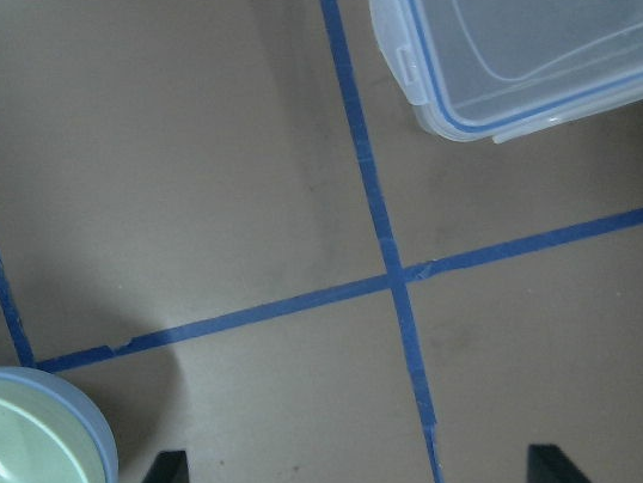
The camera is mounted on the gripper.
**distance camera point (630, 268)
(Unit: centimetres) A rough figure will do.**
35 cm.

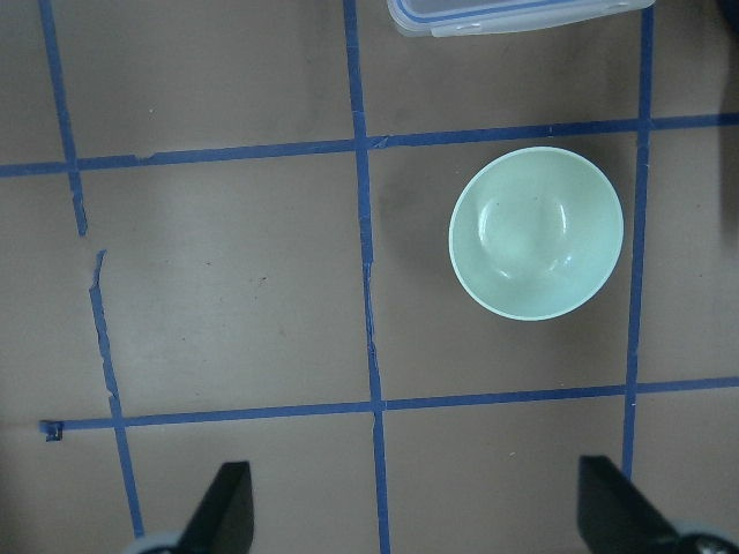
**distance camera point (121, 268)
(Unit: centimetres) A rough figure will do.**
47 cm.

